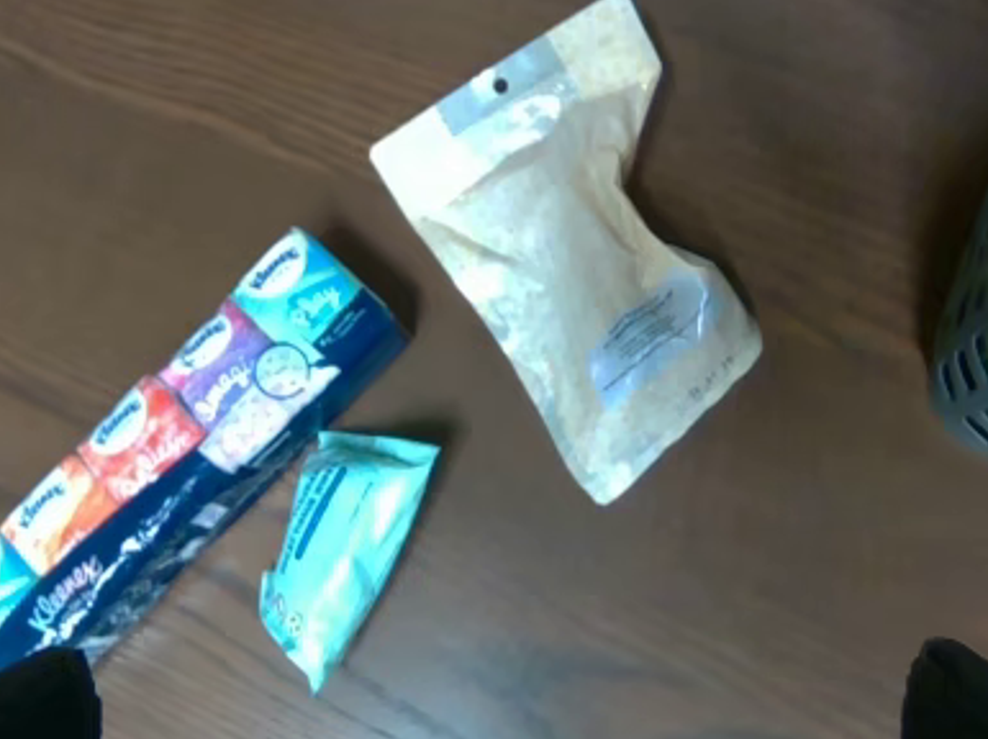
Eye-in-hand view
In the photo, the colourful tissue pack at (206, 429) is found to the left of the gripper.
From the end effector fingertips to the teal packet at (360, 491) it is 30.0 cm.
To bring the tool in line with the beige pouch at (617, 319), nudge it right.
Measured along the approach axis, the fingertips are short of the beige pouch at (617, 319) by 30.2 cm.
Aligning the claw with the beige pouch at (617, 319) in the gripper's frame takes 8.5 cm right and 6.7 cm down.
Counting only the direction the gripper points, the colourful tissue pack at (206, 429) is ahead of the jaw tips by 28.4 cm.
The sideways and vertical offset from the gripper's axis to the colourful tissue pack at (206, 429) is 11.1 cm left and 11.7 cm down.
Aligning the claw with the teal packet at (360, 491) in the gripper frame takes 3.6 cm left and 13.9 cm down.
